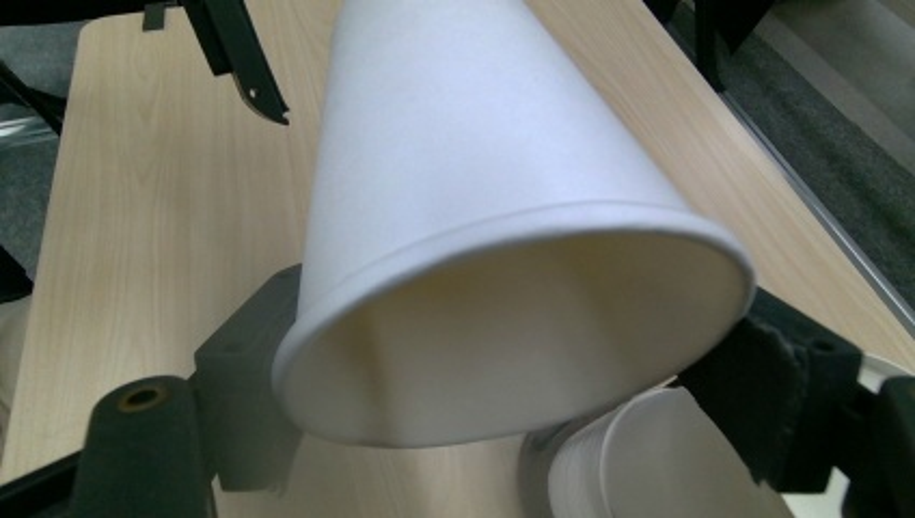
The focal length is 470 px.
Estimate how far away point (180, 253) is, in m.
0.353
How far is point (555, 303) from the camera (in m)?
0.098
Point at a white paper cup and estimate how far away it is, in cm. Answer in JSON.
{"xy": [503, 242], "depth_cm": 4.4}
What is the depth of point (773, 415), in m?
0.068
